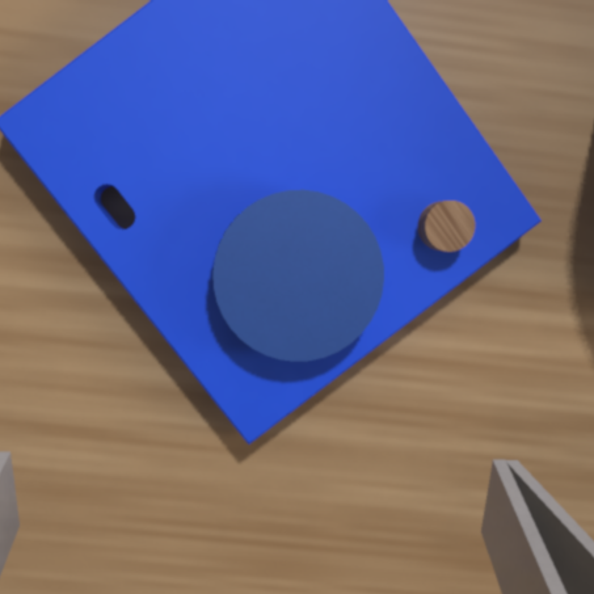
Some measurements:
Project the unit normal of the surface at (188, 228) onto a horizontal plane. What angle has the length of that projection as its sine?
0°
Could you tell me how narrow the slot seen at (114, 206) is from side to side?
6 mm
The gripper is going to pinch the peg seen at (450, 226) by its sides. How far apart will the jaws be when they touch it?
12 mm
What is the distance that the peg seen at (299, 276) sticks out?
10 mm
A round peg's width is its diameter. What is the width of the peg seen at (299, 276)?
40 mm
